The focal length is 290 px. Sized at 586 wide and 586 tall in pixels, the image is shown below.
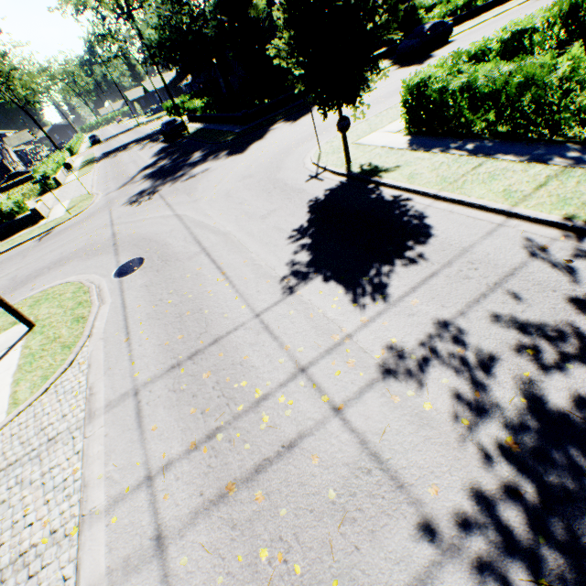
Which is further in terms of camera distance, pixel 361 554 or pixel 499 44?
pixel 499 44

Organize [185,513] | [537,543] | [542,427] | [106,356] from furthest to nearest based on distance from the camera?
[106,356]
[185,513]
[542,427]
[537,543]

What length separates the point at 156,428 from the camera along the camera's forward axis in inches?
189

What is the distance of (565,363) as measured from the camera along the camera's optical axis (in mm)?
3727

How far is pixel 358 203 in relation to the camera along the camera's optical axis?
8.45 m

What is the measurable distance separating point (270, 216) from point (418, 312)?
609 centimetres

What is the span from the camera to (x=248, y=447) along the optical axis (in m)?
4.13

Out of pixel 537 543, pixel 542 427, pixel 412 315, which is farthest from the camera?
pixel 412 315

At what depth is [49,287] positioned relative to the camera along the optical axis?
10.4 meters

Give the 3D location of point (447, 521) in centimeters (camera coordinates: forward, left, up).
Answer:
(297, -156, -232)

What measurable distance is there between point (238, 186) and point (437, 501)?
40.8 feet

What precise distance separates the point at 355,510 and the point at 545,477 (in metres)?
1.97

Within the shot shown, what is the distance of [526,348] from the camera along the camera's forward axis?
13.1 ft

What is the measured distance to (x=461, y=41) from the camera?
22109 millimetres

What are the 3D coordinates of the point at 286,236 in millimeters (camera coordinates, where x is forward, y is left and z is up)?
(8258, 194, 1587)

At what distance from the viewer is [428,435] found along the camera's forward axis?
3.59m

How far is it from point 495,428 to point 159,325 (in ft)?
21.6

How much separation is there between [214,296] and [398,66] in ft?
83.1

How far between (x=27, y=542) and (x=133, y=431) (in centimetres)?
172

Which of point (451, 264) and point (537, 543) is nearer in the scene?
point (537, 543)

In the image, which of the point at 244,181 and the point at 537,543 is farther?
the point at 244,181

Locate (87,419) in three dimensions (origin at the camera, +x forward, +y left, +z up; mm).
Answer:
(5383, 3776, -2330)

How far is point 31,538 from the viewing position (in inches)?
160
